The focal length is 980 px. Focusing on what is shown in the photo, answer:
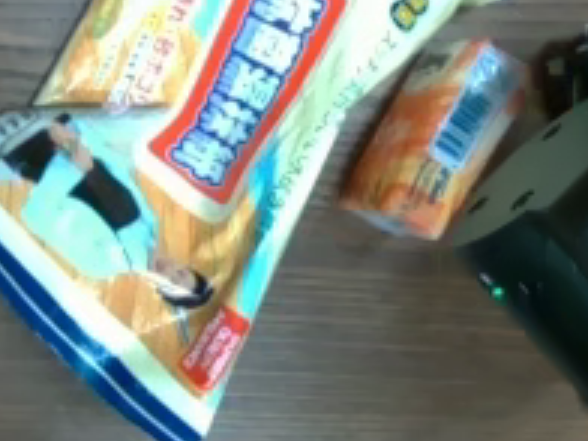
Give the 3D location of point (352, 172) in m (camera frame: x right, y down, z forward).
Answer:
(0.024, -0.019, 0.399)

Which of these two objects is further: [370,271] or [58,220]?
[370,271]

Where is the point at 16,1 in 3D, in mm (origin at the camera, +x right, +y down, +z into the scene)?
(-103, -81, 367)

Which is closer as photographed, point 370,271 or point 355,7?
point 355,7

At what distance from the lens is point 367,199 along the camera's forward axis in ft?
1.213

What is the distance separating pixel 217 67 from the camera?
357 mm

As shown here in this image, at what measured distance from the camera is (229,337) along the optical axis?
333mm

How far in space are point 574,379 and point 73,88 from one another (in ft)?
0.712

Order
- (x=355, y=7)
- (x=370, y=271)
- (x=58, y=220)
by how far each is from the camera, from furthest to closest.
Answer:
(x=370, y=271) → (x=355, y=7) → (x=58, y=220)

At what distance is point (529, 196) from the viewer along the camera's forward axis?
215 mm

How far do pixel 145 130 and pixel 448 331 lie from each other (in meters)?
0.155

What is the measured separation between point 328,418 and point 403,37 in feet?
0.511

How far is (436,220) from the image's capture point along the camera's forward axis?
358 mm

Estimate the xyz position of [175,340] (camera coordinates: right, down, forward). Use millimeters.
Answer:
(-40, 41, 331)

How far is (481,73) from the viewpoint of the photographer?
1.199 ft

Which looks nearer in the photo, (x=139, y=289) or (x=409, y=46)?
(x=139, y=289)

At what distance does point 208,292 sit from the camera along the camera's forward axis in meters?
0.336

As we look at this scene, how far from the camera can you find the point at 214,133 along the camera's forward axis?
1.163 feet

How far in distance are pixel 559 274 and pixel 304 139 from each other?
0.169 m

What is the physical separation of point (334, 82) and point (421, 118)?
0.035 meters

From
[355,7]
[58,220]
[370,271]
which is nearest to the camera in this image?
[58,220]

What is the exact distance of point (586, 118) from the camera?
23.1 cm

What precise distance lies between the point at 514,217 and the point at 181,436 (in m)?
0.167
